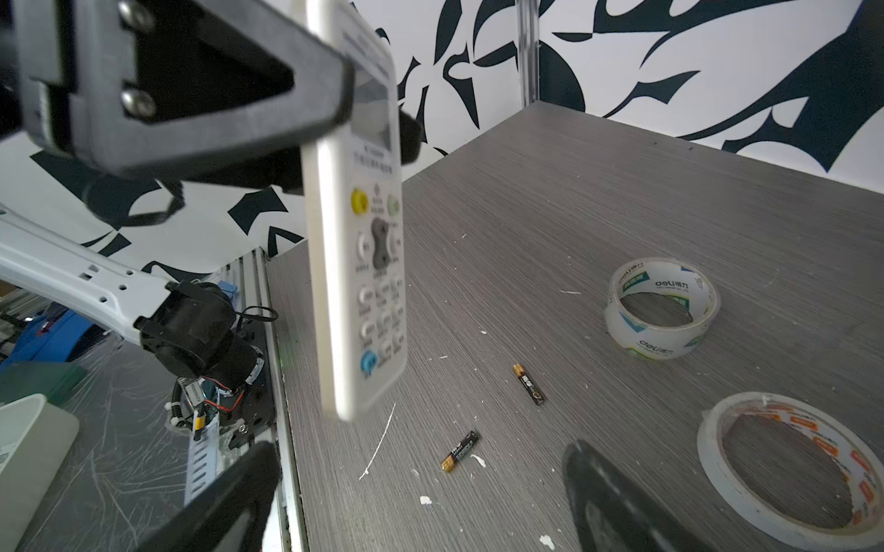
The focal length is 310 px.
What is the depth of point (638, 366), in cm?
30.8
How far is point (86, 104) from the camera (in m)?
0.090
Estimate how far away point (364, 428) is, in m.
0.353
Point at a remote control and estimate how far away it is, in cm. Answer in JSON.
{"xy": [348, 163], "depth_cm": 9.5}
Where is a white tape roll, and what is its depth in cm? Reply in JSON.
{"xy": [655, 274], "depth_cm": 33.2}
